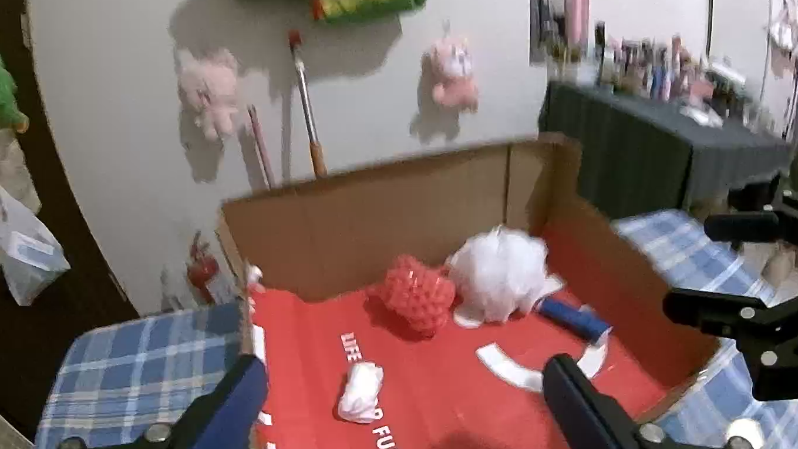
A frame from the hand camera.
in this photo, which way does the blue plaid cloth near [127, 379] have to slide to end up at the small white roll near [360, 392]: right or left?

Right

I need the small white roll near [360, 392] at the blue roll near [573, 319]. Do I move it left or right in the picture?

Right

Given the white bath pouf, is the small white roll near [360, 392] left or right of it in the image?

Left

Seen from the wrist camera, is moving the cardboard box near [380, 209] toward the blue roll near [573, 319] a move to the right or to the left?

Right

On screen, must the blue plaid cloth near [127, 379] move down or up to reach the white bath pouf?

Up

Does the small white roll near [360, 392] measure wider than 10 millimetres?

Yes

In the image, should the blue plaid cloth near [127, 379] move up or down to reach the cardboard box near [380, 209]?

Up

